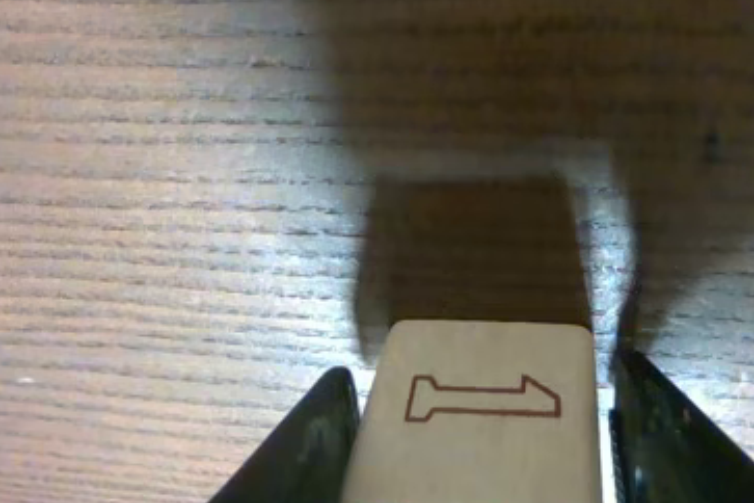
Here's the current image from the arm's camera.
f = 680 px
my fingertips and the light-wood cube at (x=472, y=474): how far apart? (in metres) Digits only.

0.019

